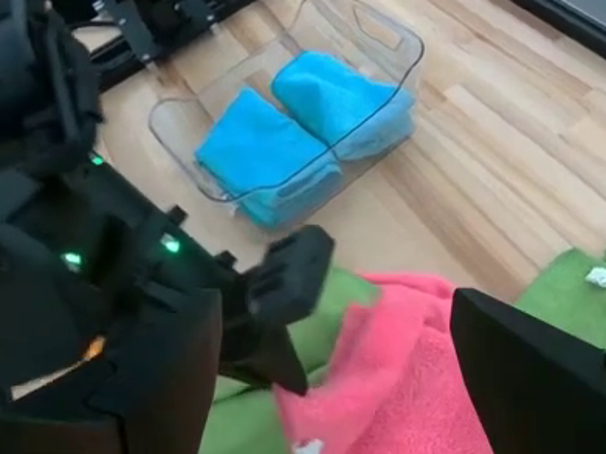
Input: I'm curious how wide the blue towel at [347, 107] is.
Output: For the blue towel at [347, 107], the width is 84 mm.
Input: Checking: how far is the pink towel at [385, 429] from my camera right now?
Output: Measured from the camera, the pink towel at [385, 429] is 385 mm away.
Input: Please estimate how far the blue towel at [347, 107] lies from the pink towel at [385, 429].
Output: The pink towel at [385, 429] lies at a distance from the blue towel at [347, 107] of about 310 mm.
